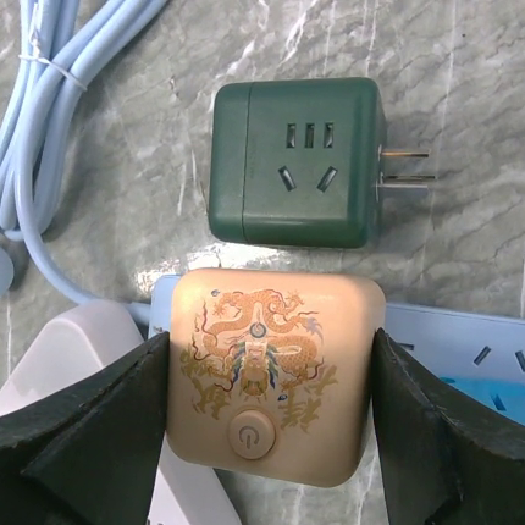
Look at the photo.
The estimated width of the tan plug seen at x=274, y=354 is 54 mm.
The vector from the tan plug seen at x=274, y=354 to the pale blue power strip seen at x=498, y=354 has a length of 95 mm.
